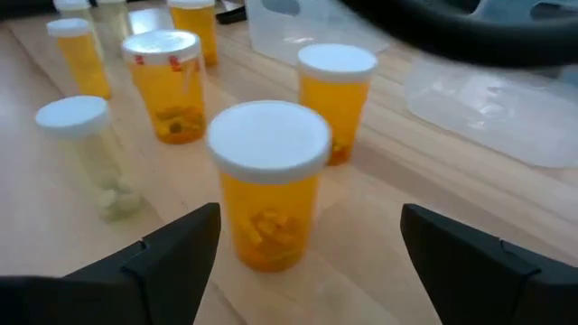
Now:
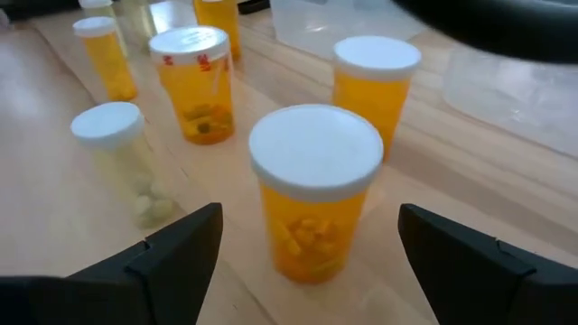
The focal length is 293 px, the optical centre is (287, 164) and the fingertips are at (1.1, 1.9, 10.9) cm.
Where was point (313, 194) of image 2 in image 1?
[266, 177]
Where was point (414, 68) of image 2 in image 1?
[372, 72]
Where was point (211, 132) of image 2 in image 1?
[183, 132]
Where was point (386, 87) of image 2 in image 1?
[345, 89]
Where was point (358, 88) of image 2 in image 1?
[319, 89]
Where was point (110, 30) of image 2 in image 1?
[85, 31]
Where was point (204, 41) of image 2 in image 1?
[176, 43]
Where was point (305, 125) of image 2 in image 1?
[262, 118]
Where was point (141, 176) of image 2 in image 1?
[107, 171]
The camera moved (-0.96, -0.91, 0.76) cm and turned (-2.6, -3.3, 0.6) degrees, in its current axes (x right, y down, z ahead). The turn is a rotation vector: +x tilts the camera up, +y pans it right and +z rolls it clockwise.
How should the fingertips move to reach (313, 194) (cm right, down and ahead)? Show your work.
In image 1: (266, 177)
Lens distortion: small
Corrected for the turn = (266, 177) rotated by (2.6, 3.3, -0.6) degrees = (283, 164)
Shift in x = 283 - 313 = -30 px
Pixels from centre = 283 - 287 = -4 px
Depth = (focal length * move right - pixels from centre * move ahead) / shift = (293 * (-0.96) - (-4) * 0.76) / (-30) = (-281.28 - (-3.04)) / (-30) = -278.24 / (-30) = 9.3 cm
Right of the camera = (x - centre x) * depth / focal length = (313 - 287) * 9.3 / 293 = 0.8 cm
Down from the camera = (y - centre y) * depth / focal length = (194 - 164) * 9.3 / 293 = 1.0 cm
Offset = (right, down, depth) - fingertips = (0.8, 1.0, 9.3) - (1.1, 1.9, 10.9) = (-0.3, -0.9, -1.6) cm
Between the fingers? maybe
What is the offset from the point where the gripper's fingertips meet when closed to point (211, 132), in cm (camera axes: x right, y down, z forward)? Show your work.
In image 1: (183, 132)
Lens distortion: small
Corrected for the turn = (183, 132) rotated by (2.6, 3.3, -0.6) degrees = (201, 120)
Shift in y = 120 - 132 = -12 px
Pixels from centre = 120 - 164 = -44 px
Depth = (focal length * move down - pixels from centre * move ahead) / shift = (293 * (-0.91) - (-44) * 0.76) / (-12) = (-266.63 - (-33.44)) / (-12) = -233.19 / (-12) = 19.4 cm
Right of the camera = (x - centre x) * depth / focal length = (211 - 287) * 19.4 / 293 = -5.0 cm
Down from the camera = (y - centre y) * depth / focal length = (132 - 164) * 19.4 / 293 = -2.1 cm
Offset = (right, down, depth) - fingertips = (-5.0, -2.1, 19.4) - (1.1, 1.9, 10.9) = (-6.1, -4.0, 8.5) cm
Between the fingers? no
